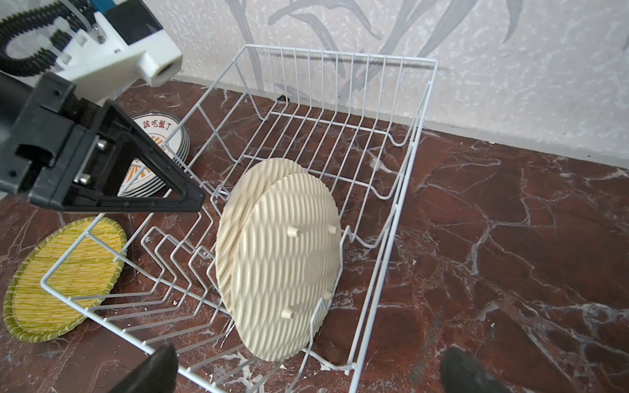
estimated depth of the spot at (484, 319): 312mm
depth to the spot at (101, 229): 426mm
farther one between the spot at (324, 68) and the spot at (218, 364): the spot at (324, 68)
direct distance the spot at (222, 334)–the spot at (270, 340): 126mm
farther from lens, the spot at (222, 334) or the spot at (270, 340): the spot at (222, 334)
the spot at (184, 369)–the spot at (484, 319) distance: 321mm
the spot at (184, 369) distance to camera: 211mm
